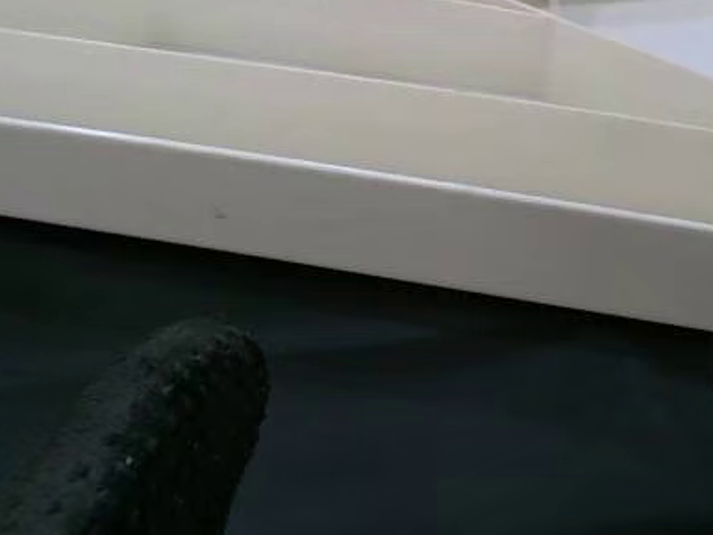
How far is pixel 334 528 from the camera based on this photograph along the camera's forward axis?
164mm

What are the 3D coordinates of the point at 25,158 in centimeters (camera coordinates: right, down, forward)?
(-8.8, -2.9, 21.4)

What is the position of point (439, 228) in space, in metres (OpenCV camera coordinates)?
(0.022, -0.010, 0.197)

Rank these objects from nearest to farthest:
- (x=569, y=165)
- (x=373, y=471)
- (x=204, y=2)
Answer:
(x=373, y=471) < (x=569, y=165) < (x=204, y=2)

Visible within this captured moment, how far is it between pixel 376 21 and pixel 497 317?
0.439ft

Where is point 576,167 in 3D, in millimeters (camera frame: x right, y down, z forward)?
(66, -30, 223)

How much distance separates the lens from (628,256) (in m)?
0.186

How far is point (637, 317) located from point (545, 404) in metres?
0.037

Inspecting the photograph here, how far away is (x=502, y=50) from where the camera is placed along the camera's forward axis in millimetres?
271

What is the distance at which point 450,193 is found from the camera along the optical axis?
0.188 metres

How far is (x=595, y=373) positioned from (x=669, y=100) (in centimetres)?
10.9

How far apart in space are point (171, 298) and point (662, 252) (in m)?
0.129

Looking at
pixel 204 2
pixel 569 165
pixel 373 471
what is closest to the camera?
pixel 373 471

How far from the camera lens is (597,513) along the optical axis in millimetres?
164

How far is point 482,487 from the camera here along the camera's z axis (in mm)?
169

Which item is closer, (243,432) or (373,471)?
(243,432)

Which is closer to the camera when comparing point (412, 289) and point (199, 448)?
point (199, 448)

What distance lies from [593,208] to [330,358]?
7.6cm

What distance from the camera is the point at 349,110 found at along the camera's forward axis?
0.233m

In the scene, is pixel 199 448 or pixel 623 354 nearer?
pixel 199 448

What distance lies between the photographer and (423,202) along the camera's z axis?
193mm

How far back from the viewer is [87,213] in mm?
221
